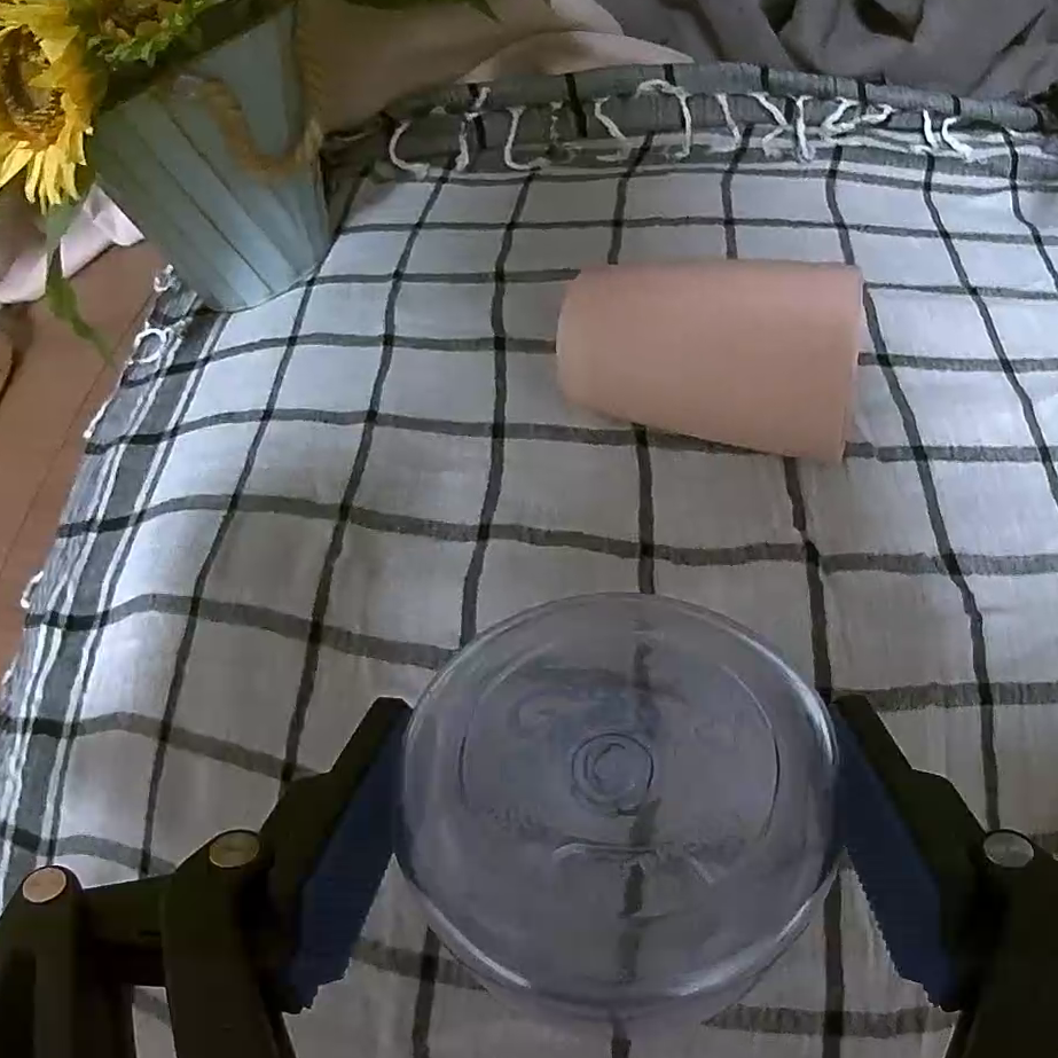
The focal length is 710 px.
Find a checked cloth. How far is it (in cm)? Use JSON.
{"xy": [722, 540], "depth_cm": 24.8}
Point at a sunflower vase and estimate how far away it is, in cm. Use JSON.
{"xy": [208, 195], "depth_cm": 28.8}
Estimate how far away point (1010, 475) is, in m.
0.252
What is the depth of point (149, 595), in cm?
25.3
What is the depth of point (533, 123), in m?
0.395
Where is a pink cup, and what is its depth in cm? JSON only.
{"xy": [711, 368], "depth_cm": 23.1}
